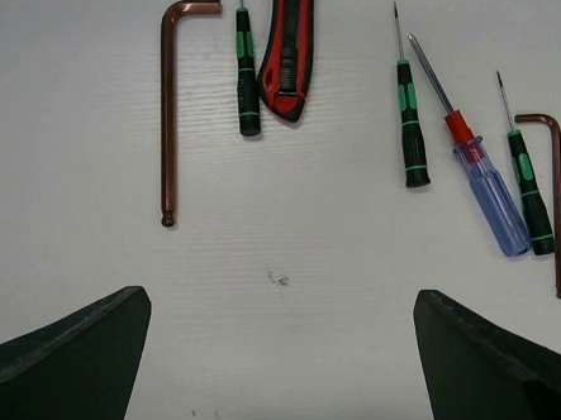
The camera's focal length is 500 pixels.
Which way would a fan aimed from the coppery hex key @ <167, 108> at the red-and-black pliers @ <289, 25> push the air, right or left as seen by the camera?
Right.

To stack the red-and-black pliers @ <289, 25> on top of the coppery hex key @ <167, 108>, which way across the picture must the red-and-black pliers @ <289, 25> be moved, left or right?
Left.

